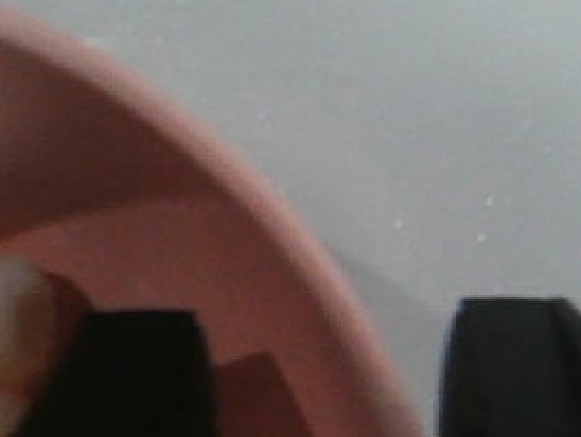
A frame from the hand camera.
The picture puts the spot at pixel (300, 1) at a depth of 0.15 metres.
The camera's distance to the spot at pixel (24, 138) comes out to 0.13 metres.
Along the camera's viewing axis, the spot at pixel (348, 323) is 0.14 metres out.
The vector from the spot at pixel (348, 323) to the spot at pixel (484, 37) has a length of 0.04 metres.
